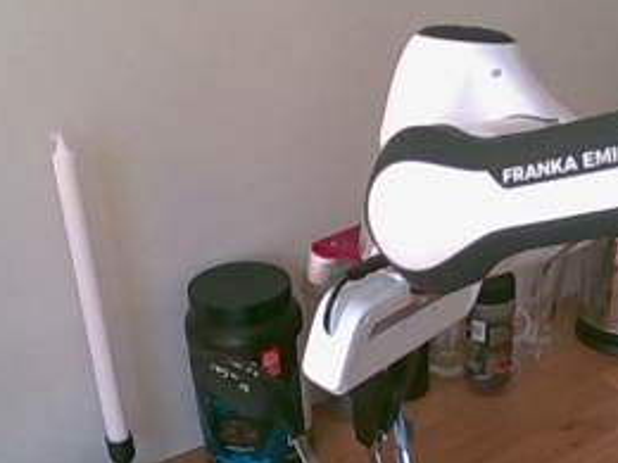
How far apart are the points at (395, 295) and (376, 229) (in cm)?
13.2
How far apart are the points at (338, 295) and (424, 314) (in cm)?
11.4
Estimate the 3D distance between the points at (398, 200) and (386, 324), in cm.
17.6
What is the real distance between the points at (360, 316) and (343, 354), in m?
0.031
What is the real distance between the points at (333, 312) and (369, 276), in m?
0.042
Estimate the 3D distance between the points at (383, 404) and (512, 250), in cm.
29.0
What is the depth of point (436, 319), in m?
0.769
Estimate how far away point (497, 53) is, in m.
0.611
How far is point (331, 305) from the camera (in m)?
0.652
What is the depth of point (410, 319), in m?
0.728
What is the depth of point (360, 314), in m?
0.659
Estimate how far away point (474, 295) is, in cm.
81.1
